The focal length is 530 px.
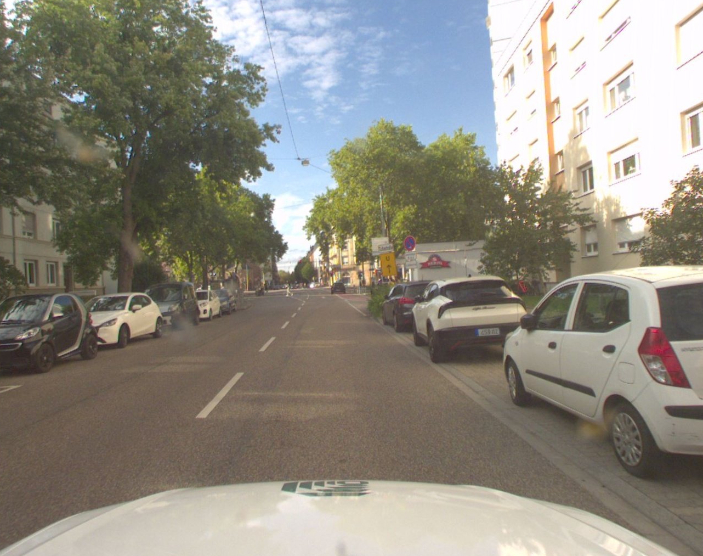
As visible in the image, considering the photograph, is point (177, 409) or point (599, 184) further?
point (599, 184)

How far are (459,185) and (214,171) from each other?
3578 cm

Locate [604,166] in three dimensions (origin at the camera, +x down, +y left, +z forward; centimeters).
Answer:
(-458, -1039, 2283)

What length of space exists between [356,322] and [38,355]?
12669mm

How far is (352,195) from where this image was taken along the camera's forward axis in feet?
197

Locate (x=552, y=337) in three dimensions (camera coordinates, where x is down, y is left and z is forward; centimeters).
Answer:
(58, -197, 542)

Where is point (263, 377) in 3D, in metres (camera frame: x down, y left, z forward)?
(1.61, 1.48, 8.66)

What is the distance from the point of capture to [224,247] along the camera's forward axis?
74975 millimetres

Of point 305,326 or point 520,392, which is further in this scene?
point 305,326

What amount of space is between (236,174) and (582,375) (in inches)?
875

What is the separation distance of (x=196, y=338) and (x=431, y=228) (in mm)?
44016

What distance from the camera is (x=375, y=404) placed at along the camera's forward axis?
265 inches

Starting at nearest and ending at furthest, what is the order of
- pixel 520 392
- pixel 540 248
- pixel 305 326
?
pixel 520 392
pixel 305 326
pixel 540 248

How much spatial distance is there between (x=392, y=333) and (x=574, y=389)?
11.2 m

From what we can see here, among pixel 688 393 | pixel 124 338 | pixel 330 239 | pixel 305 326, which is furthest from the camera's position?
pixel 330 239

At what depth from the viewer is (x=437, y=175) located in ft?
197

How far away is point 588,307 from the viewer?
4675 millimetres

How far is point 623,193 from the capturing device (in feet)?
69.9

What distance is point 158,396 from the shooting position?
7.28 m

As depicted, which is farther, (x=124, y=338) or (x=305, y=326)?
(x=305, y=326)

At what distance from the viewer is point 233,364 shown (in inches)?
393

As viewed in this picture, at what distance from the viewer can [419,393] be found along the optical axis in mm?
7399

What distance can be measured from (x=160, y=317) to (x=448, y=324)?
419 inches
